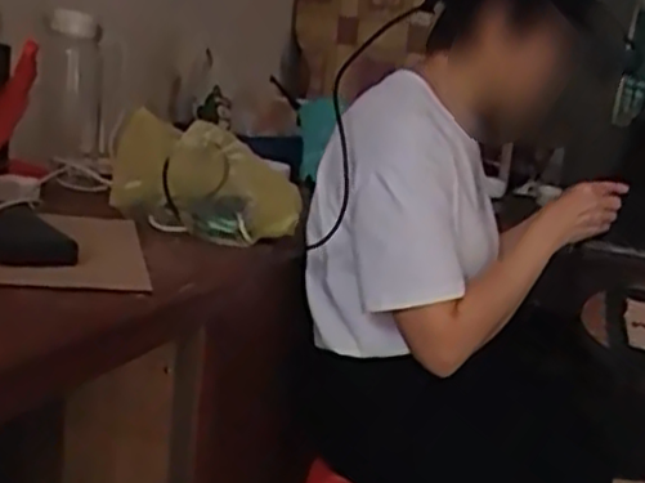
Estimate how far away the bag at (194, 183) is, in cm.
111.9
